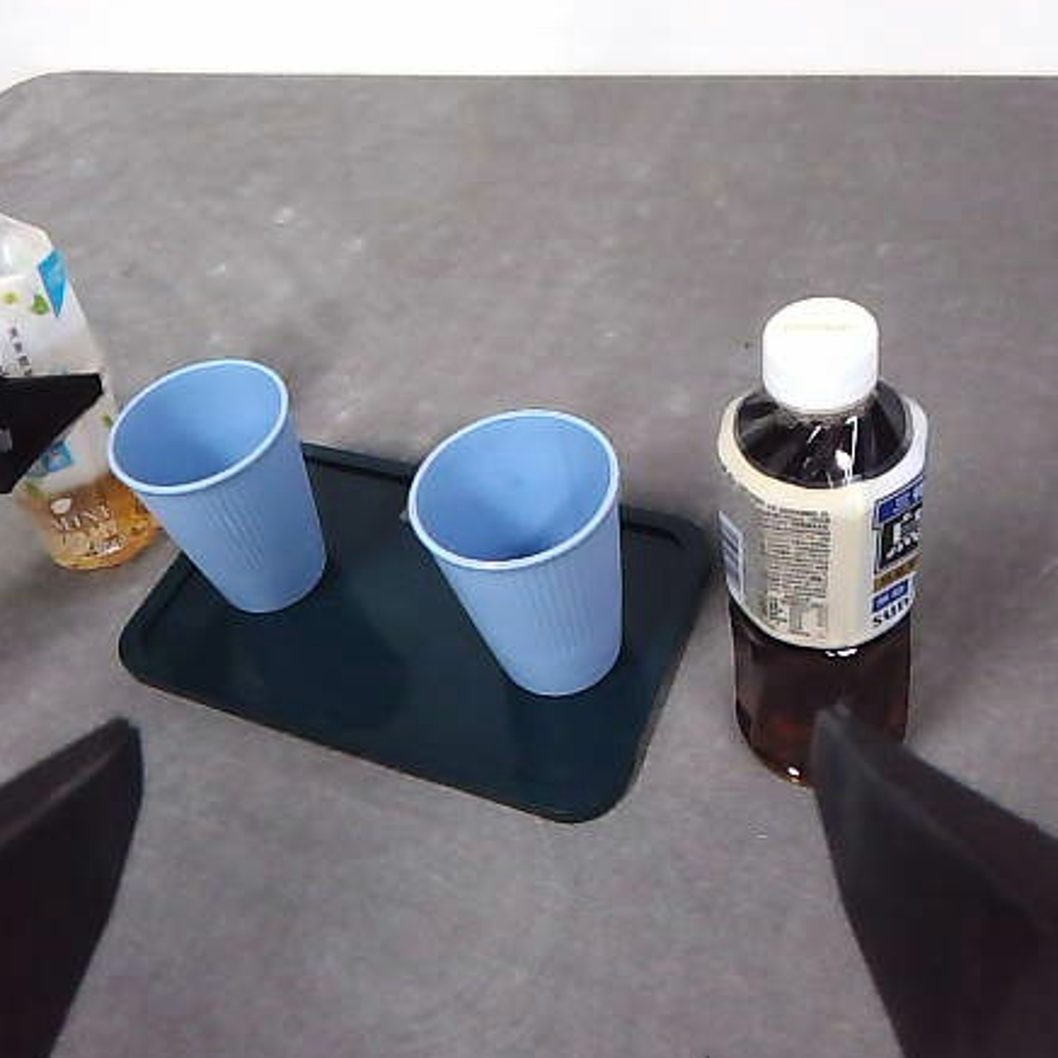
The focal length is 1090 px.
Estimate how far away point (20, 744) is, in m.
0.52
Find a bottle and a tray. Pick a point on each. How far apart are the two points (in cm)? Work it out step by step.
Bottle: at (821, 449), depth ≈ 31.0 cm
Tray: at (374, 671), depth ≈ 49.9 cm
Offset across the image ≈ 17.3 cm
Depth offset = 49.9 − 31.0 = 18.9 cm
Straight-line distance = √(offset across the image² + depth offset²) = √(17.3² + 18.9²) = 25.6 cm
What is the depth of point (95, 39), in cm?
95.6
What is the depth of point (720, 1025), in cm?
37.7
